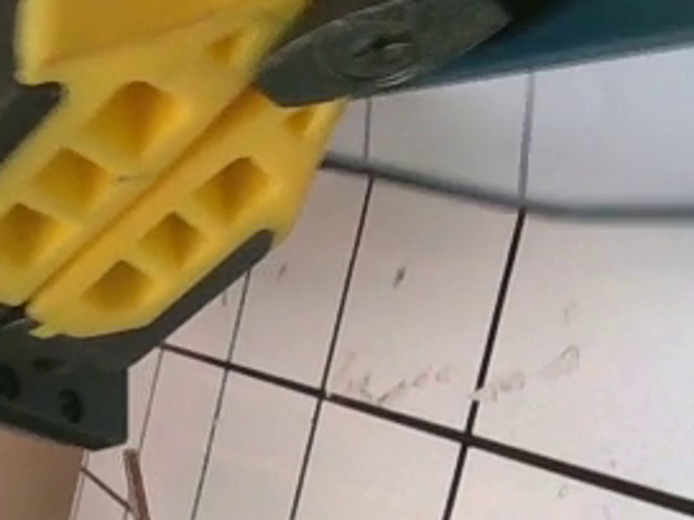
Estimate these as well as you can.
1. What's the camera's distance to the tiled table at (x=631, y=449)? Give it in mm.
277 millimeters
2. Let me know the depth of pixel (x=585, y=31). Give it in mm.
126 millimeters
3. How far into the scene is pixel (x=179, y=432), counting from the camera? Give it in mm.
542 millimeters
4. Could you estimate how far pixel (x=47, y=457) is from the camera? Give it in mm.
724 millimeters
